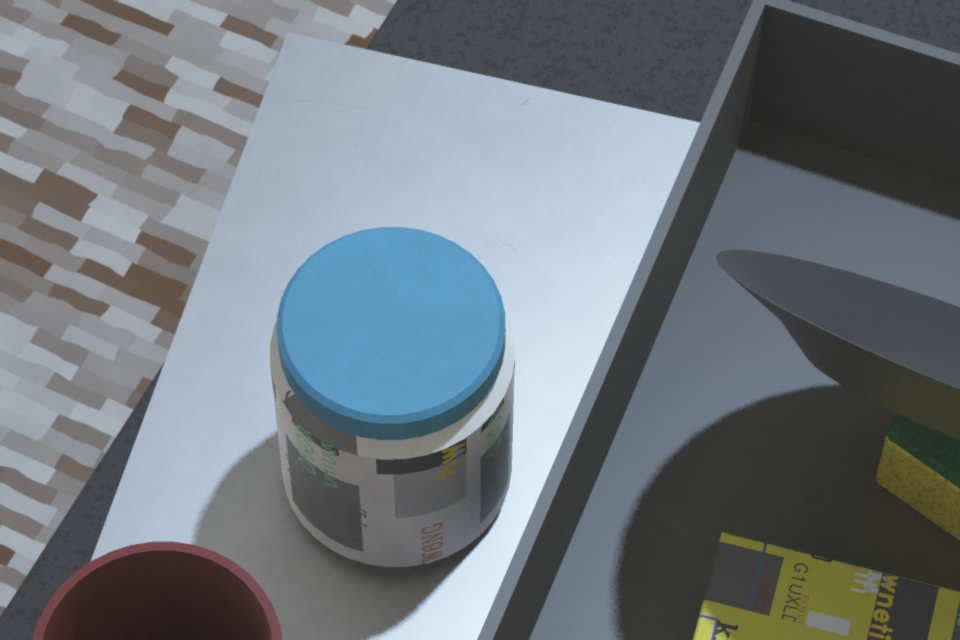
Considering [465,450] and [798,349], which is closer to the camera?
[465,450]

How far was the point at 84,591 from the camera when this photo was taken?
2.989 feet

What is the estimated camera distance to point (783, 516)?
3.407 ft

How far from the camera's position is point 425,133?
112.5 centimetres

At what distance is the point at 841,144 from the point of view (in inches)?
43.93

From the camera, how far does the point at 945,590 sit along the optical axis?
0.960 meters

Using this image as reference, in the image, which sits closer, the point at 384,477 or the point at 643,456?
the point at 384,477

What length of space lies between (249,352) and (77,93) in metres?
1.230

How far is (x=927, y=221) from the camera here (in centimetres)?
110.2

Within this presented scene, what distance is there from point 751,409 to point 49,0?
1.357 meters

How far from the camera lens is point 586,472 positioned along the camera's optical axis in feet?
3.330

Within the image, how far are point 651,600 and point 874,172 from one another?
198 mm

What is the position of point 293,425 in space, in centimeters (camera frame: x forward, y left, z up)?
(97.0, 6.1, -3.4)

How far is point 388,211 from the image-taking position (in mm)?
1107

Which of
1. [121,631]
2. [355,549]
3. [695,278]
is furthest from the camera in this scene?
[695,278]

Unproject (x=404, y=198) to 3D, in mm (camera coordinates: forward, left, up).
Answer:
(1110, 28, 45)

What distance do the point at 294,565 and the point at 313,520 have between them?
0.022m
